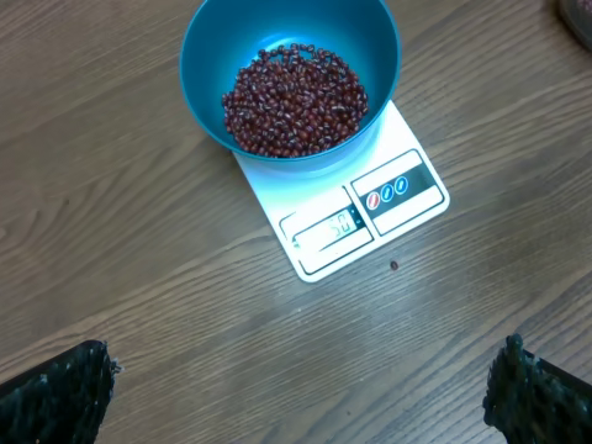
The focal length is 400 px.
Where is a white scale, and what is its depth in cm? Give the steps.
Pixel: (345, 199)
Endpoints: (270, 221), (419, 143)
Apparent size = √((419 - 270)² + (221 - 143)²) = 168 px
Real size ≈ 15.2 cm
Depth = focal length · real size / apparent size = 400 · 15.2 / 168 = 36.2 cm
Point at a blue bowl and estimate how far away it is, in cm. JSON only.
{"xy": [238, 26], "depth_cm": 35.0}
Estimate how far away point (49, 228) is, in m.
0.398
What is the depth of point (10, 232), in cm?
40.1
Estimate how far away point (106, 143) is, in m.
0.413
